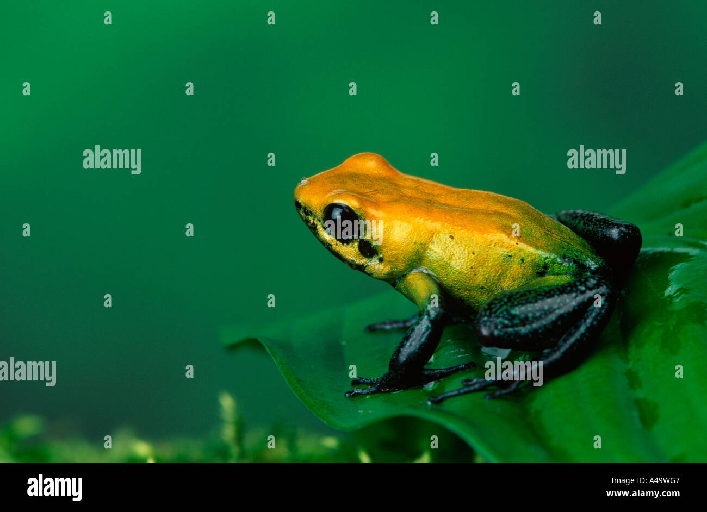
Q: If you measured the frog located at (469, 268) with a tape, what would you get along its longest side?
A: 3.5cm.
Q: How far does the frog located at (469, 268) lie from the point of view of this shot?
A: 8.6cm.
